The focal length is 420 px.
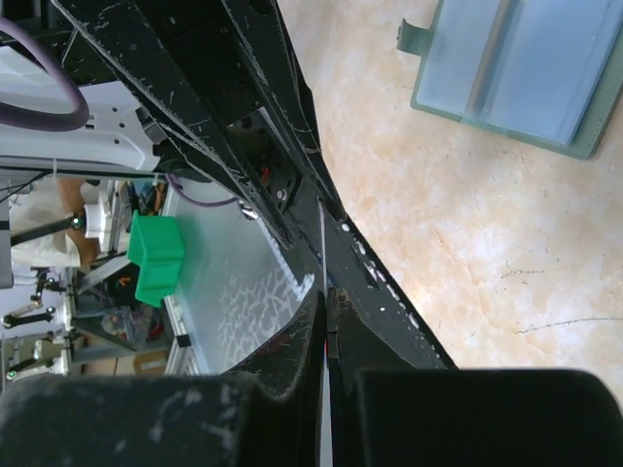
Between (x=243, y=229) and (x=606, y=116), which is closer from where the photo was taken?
(x=606, y=116)

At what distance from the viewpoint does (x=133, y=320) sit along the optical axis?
3255mm

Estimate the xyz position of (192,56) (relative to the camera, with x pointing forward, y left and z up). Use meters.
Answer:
(0.174, 0.048, 0.072)

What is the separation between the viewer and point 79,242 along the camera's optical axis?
1.45 meters

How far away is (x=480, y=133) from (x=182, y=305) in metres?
0.74

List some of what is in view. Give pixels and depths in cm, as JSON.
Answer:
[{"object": "card holder", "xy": [531, 73], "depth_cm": 26.4}]

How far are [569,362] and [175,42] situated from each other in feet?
0.93

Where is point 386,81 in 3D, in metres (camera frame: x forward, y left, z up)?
(0.384, -0.070, 0.141)

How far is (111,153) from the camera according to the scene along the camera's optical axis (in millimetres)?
475

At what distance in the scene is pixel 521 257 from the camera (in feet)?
0.92

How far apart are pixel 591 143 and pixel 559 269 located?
8.0cm

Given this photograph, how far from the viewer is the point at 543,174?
0.27 m

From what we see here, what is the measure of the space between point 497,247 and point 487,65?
13.2cm

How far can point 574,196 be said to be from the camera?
0.818 ft

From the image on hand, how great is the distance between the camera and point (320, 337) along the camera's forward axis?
9.9 cm

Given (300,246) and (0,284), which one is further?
(0,284)

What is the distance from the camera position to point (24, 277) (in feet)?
9.03

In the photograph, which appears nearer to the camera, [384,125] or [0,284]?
[384,125]
